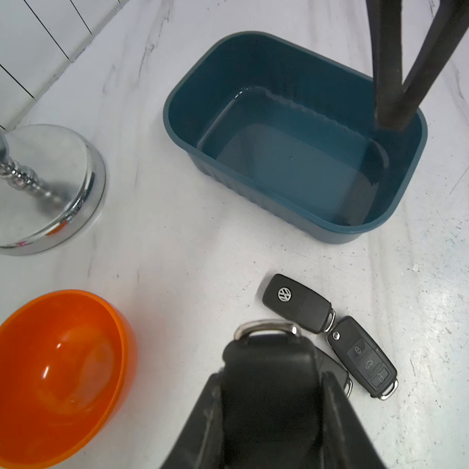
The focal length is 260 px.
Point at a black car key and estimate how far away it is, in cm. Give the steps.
Position in the image: (357, 350)
Edge pixels: (349, 371), (378, 346)
Size in pixels = √((378 − 349)² + (371 − 346)²) = 38 px
True size ≈ 3.3 cm
Depth = focal length × true size ÷ size in pixels = 260 × 3.3 ÷ 38 = 22.6 cm
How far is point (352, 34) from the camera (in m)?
0.38
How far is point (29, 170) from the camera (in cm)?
27.7
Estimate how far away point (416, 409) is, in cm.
22.9
